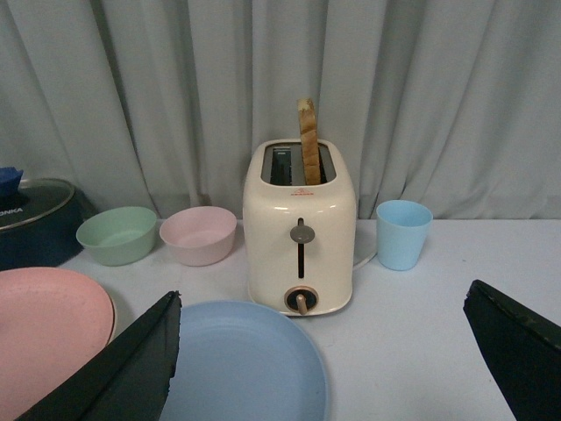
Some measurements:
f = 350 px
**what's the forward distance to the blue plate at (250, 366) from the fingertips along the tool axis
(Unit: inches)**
6.5 in

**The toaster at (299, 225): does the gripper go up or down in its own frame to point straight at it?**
Down

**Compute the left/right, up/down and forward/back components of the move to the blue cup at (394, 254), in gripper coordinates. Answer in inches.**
Right: 6.0 in / down: 8.9 in / forward: 12.7 in

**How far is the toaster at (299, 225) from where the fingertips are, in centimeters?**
25.4 cm

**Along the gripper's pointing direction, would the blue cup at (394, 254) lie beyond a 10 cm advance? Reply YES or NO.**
YES

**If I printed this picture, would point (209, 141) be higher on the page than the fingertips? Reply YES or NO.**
YES

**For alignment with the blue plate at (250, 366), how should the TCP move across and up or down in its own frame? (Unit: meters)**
Left: 0.042 m / down: 0.257 m

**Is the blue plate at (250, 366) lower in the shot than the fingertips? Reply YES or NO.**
YES

